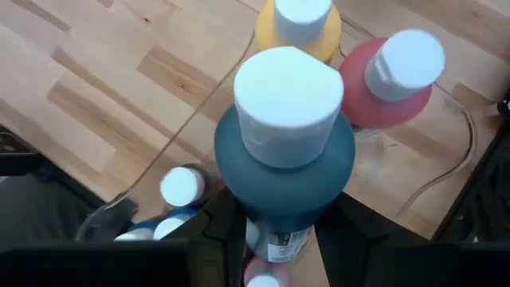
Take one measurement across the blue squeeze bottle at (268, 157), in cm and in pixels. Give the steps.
True span ≈ 4.4 cm
Edge pixels: (218, 168), (354, 139)
Span in the image = √((354 - 218)² + (168 - 139)²) = 139 px
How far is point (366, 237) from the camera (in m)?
0.061
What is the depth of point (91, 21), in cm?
31.1
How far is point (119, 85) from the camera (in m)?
0.300
